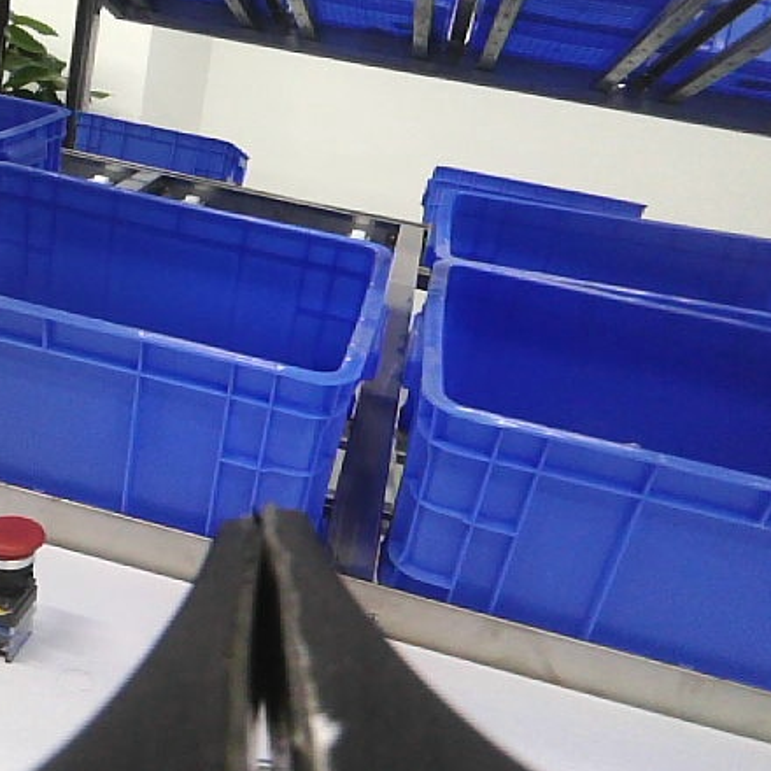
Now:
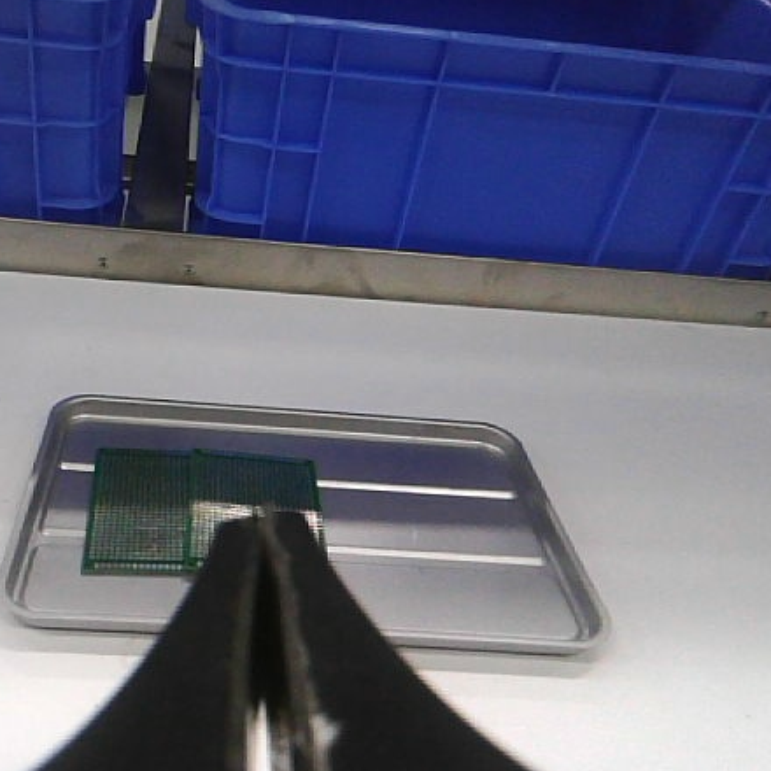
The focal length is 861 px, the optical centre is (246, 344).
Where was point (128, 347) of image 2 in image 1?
hidden
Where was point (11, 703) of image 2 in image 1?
out of view
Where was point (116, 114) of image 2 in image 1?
[329, 463]
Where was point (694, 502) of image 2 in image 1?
out of view
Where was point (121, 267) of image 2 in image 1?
hidden
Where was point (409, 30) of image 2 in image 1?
[617, 448]
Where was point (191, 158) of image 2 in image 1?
[388, 497]
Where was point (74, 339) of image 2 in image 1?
hidden
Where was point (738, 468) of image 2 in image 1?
out of view
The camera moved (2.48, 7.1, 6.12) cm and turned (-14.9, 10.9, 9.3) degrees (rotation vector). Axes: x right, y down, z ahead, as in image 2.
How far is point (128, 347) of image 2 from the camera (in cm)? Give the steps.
In image 1: hidden, so can't triangulate
Depth ≈ 50.2 cm
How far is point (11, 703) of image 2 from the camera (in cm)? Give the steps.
In image 1: out of view, so can't triangulate
Depth ≈ 29.2 cm
